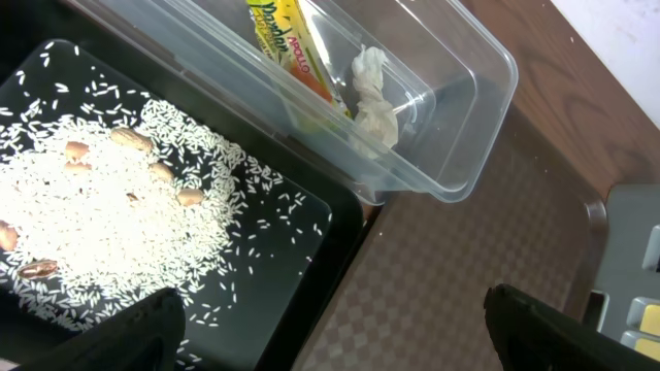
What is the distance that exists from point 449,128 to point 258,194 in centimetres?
17.3

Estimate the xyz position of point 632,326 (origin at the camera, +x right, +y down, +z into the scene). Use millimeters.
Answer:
(328, 153, 363)

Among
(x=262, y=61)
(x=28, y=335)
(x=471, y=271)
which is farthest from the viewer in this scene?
(x=471, y=271)

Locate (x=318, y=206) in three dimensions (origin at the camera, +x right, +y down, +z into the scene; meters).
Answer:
(-0.012, 0.018, 0.297)

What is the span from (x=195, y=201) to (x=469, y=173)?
204mm

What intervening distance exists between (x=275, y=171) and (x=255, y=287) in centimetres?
9.6

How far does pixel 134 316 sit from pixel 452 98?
30.1 centimetres

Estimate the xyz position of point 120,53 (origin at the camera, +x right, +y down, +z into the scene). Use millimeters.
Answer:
(-154, -97, 240)

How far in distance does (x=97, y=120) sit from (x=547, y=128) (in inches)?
18.91

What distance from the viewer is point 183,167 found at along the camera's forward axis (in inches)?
10.12

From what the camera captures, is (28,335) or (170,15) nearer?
(170,15)

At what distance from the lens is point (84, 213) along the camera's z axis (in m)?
0.231

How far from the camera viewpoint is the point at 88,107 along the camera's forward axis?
0.236m

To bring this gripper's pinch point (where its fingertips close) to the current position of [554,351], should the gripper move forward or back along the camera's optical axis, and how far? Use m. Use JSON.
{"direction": "back", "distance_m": 0.027}

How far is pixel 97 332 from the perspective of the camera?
0.066m

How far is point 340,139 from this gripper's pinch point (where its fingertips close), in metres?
0.136

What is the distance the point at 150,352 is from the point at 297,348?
213mm

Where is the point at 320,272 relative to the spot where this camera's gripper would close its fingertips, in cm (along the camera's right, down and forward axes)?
(-0.9, 4.1, 19.4)

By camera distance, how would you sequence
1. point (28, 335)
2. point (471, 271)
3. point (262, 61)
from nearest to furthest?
point (262, 61) → point (28, 335) → point (471, 271)

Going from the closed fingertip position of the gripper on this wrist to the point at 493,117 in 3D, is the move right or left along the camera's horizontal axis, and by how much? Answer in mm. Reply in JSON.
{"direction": "right", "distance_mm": 122}

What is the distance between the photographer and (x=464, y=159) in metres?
0.248

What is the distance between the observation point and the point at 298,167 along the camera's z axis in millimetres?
284

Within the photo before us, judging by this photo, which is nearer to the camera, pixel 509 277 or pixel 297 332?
pixel 297 332

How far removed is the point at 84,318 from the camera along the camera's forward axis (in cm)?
22.8

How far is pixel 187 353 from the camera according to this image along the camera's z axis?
25.0 cm

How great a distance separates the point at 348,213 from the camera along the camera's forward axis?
0.988 ft

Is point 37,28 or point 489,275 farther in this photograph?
point 489,275
